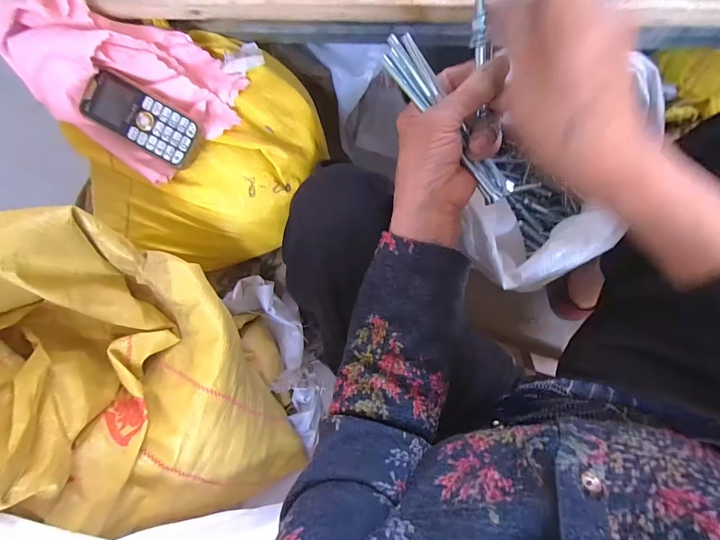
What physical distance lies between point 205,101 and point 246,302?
0.832ft

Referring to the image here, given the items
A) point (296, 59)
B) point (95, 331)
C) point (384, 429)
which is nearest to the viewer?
point (384, 429)

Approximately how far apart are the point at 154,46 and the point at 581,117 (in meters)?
0.423

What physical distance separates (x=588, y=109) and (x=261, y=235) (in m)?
0.347

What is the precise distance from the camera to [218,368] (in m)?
0.338

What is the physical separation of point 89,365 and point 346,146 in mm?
477

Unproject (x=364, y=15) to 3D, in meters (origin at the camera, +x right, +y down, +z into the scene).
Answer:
(0.004, -0.236, 0.316)

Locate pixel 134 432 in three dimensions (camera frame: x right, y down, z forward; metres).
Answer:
(-0.208, 0.151, 0.316)

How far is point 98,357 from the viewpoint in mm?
363

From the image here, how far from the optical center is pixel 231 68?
391 millimetres

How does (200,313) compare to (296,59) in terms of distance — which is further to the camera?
(296,59)

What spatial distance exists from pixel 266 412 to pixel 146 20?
473 mm

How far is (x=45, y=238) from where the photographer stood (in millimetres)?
297

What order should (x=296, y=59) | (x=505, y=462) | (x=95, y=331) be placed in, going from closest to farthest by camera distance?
(x=505, y=462) → (x=95, y=331) → (x=296, y=59)

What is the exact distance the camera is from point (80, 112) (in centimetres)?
38.2

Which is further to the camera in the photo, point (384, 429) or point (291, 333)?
point (291, 333)

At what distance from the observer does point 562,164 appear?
0.199 m

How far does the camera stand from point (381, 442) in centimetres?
27.1

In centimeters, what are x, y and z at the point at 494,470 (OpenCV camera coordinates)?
(8.7, 12.9, 22.0)

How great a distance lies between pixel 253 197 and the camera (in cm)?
39.9

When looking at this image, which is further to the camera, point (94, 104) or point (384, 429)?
point (94, 104)

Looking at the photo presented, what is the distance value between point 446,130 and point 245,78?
278mm

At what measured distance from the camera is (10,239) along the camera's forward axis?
0.915ft
